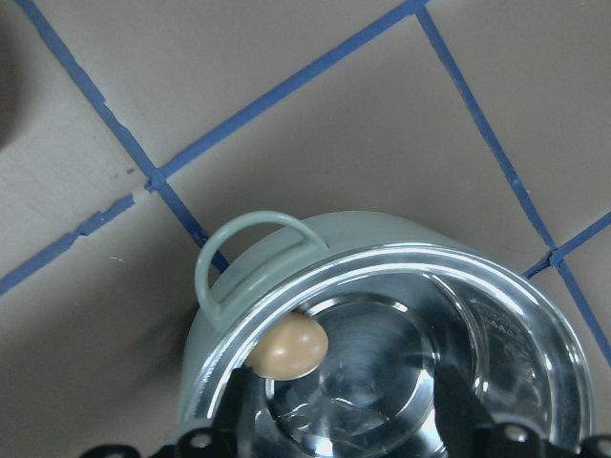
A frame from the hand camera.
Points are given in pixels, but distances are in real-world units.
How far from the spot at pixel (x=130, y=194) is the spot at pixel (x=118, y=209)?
13 millimetres
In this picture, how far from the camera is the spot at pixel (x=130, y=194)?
304 millimetres
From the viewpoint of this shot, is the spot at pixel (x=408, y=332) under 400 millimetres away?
yes
